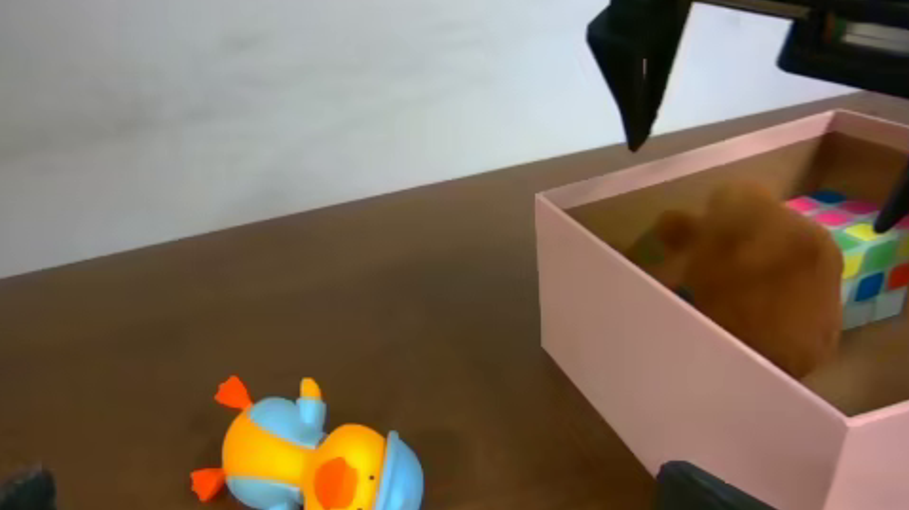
**Would moving the orange-and-blue duck a bit to the right, as the camera sees it, bring it sideways closer to the brown plush toy?**
yes

**Passing an item from the spot of the orange-and-blue duck to the spot of the colourful puzzle cube near (877,253), which image direction does it move: left or right?**
right

**Pulling the brown plush toy toward the side edge of the photo it's closest to: right or left?**
right

**Which half of the picture (left or right) would you mask so that the colourful puzzle cube near (877,253) stays visible?**
left

**The box near (839,442) would end up on which side, left or right, if the picture were turned through 360°?**
right

